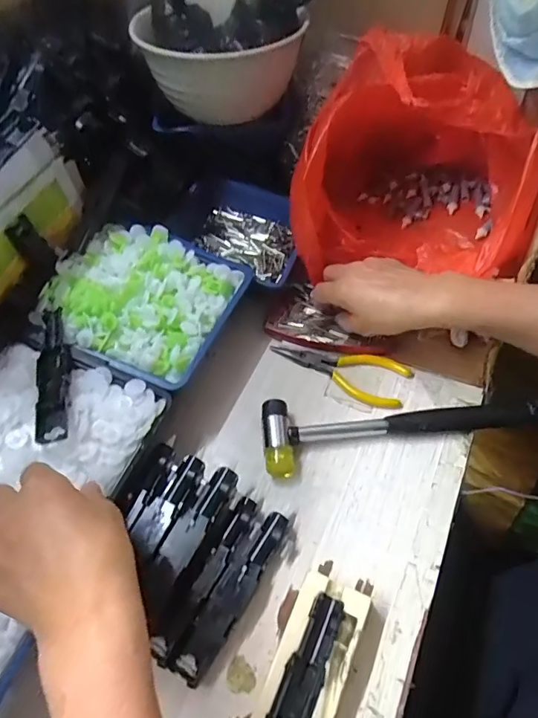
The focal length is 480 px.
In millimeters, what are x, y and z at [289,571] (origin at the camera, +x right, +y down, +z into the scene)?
(15, 156, 351)

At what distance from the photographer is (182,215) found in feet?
1.656

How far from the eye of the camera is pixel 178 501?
35.0cm

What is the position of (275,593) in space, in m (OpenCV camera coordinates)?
(0.005, 0.169, 0.345)

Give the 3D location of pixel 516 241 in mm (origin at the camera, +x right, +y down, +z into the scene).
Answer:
(238, -113, 460)

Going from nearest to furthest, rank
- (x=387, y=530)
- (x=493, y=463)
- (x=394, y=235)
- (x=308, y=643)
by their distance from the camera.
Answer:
(x=308, y=643) < (x=387, y=530) < (x=394, y=235) < (x=493, y=463)

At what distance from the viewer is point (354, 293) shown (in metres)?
0.403

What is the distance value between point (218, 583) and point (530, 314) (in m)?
0.294

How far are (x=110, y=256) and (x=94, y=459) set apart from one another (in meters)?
0.187

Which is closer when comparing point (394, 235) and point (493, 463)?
point (394, 235)

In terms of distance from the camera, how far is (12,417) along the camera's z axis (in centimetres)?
35.8

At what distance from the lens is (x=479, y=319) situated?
14.29 inches

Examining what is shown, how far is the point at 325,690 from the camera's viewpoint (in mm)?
291

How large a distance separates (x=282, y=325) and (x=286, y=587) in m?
0.237

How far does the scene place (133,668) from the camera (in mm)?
210

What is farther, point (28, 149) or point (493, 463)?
point (493, 463)

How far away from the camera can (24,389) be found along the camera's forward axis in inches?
14.54

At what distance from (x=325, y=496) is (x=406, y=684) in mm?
130

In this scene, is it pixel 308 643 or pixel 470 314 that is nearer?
pixel 308 643

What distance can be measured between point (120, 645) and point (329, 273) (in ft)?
1.103

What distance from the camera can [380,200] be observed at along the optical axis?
56.7 centimetres

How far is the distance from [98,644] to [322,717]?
0.510 feet

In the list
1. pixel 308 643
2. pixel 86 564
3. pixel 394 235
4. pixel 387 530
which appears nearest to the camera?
pixel 86 564
